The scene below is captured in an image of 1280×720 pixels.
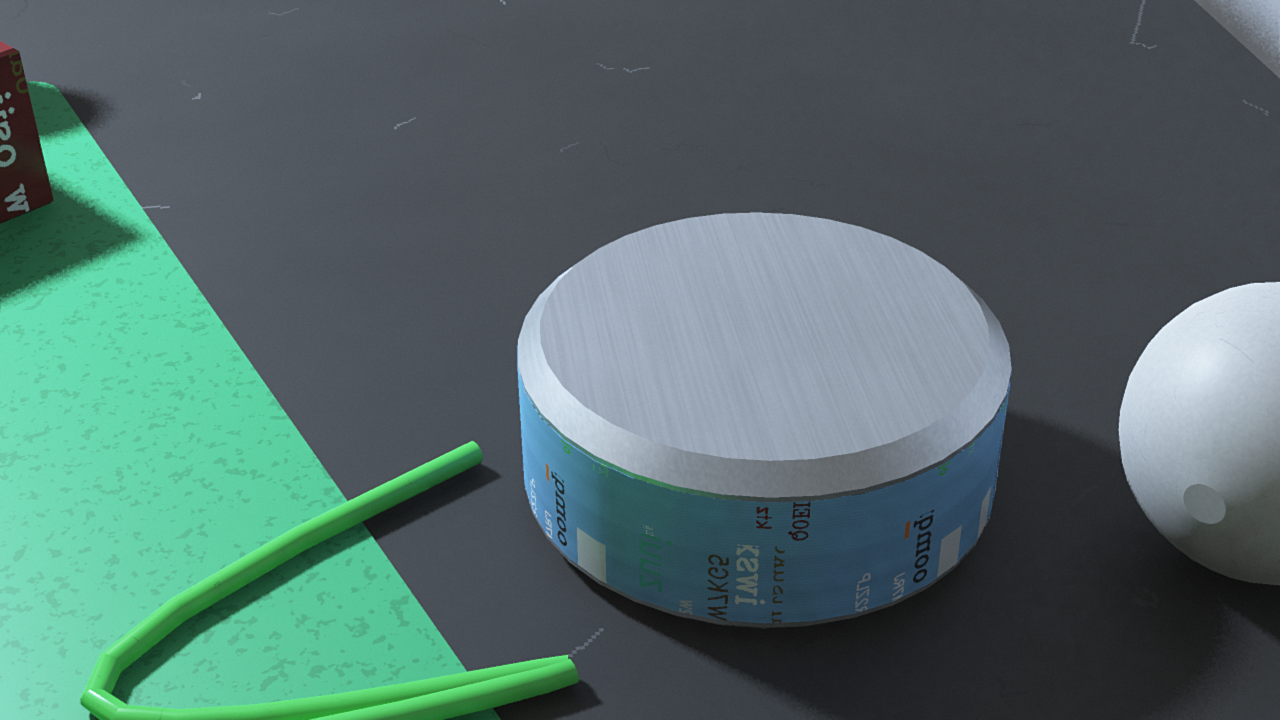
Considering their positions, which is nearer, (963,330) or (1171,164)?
(963,330)

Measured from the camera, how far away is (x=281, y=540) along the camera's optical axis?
0.295 metres

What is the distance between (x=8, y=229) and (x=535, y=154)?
0.124 meters

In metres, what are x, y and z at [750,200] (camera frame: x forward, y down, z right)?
(0.402, -0.037, 0.026)

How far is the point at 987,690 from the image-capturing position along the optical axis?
271 millimetres

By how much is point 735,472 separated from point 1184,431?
7.1 cm

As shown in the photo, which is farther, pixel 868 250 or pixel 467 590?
pixel 868 250

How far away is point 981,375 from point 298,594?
4.73 inches

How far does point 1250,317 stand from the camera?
0.888ft

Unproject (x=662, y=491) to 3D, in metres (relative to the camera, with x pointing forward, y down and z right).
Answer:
(0.267, 0.020, 0.004)

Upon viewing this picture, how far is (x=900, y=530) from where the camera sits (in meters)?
0.272

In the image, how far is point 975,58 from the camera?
1.528ft

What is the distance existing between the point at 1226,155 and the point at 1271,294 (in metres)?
0.155

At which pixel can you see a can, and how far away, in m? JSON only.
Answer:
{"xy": [762, 418], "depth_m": 0.272}

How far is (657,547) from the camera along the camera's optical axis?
27.4cm

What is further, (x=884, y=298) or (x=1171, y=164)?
(x=1171, y=164)

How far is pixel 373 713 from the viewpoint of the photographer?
0.262m

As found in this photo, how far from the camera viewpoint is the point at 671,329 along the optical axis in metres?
0.294
